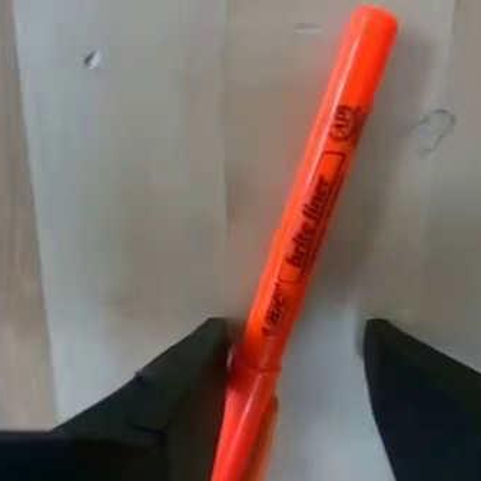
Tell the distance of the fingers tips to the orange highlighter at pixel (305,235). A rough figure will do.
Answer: 0.03m
